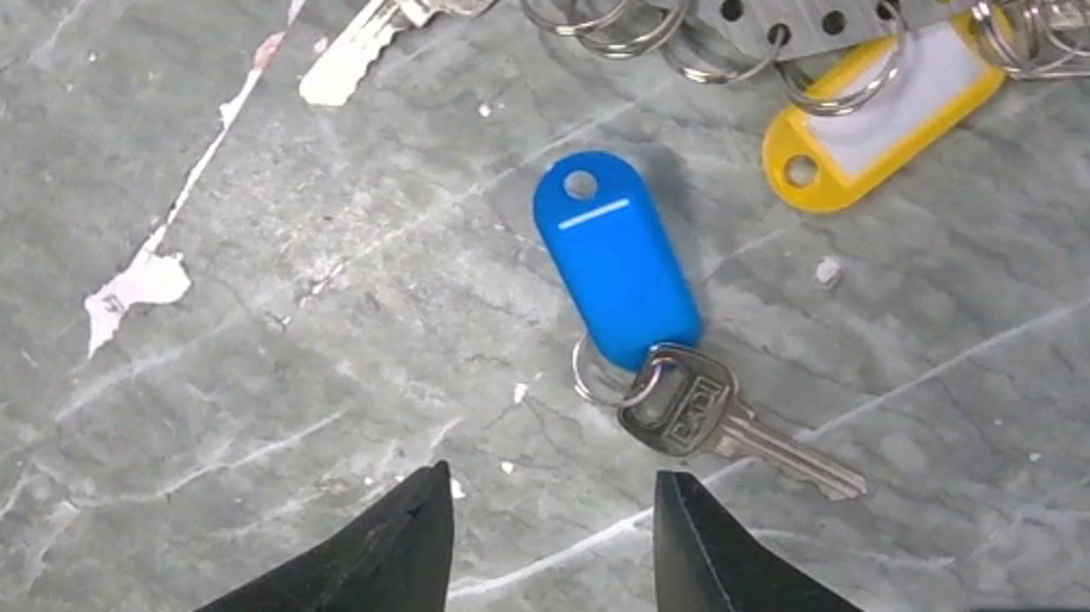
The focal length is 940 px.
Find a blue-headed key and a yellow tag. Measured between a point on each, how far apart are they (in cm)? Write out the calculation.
Blue-headed key: pixel (595, 205), depth ~ 17.5 cm
Yellow tag: pixel (836, 156), depth ~ 17.5 cm
Gap in the image plane ~ 4.6 cm
Depth gap = 17.5 - 17.5 = 0.0 cm
Distance = sqrt(gap in the image plane**2 + depth gap**2) = sqrt(4.6**2 + 0.0**2) = 4.6 cm
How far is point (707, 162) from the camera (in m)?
0.182
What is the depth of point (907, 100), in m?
0.169
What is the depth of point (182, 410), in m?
0.217
